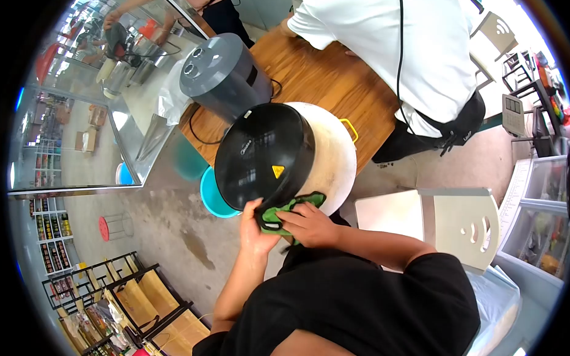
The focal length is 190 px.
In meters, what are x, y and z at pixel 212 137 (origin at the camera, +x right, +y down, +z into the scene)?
(-0.298, -0.169, 0.719)

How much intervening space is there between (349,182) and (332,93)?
0.33m

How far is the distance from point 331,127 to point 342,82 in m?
0.21

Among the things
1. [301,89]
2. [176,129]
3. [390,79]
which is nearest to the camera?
[390,79]

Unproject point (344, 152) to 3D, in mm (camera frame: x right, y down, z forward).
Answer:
(186, -80, 563)

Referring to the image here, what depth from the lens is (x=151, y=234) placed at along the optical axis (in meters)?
1.57

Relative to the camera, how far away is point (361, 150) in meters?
0.59

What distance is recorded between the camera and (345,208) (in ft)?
4.13

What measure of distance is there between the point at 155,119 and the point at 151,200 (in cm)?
130.8

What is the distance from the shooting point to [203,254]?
1536mm

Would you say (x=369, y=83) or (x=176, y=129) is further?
(x=176, y=129)

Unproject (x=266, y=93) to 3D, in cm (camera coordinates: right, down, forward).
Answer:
(-6.9, -31.1, 63.7)

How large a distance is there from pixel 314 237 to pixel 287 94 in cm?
52.1

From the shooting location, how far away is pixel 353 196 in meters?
1.31

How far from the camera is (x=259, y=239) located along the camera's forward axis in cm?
35.1

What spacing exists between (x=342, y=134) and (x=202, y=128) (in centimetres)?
56.4

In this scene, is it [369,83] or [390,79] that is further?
[369,83]

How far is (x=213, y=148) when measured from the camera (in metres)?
0.71

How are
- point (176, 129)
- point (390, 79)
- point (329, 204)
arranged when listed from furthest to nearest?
point (176, 129) > point (329, 204) > point (390, 79)

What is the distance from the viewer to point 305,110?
1.931 feet

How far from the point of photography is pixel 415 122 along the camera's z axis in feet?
1.37

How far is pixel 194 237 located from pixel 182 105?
1.42 m
